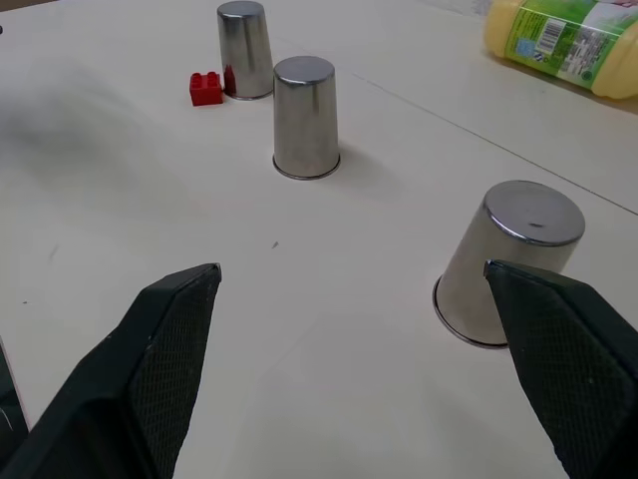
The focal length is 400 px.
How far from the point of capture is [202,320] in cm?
9.0

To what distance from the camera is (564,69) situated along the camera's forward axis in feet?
1.345

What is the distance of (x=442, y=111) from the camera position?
1.276 feet

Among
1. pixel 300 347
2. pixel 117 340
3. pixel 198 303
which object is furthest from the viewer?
pixel 300 347

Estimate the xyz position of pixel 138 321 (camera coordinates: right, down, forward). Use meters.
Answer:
(-0.030, 0.014, 0.067)

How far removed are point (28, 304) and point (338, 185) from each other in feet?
0.743

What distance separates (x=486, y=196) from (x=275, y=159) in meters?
0.180

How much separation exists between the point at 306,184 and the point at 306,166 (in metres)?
0.015

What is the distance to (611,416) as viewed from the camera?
61 mm

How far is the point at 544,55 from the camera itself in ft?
1.374

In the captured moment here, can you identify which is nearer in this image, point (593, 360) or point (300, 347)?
point (593, 360)

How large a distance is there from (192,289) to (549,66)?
48.3 cm

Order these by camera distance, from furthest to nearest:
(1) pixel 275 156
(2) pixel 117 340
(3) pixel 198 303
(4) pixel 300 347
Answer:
(1) pixel 275 156 > (4) pixel 300 347 > (3) pixel 198 303 > (2) pixel 117 340

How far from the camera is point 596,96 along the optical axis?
408 millimetres

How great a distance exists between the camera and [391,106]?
1.292 ft

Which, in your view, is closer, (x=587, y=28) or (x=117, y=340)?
(x=117, y=340)

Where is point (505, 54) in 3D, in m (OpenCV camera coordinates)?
(0.227, -0.214, 0.452)

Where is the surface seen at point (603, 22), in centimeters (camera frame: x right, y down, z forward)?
(28.3, -20.9, 37.5)

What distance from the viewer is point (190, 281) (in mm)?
83

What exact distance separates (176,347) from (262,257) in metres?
0.189

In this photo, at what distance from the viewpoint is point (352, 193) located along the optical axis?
1.012ft

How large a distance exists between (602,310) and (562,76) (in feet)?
1.470

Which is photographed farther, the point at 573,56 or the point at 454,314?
the point at 573,56
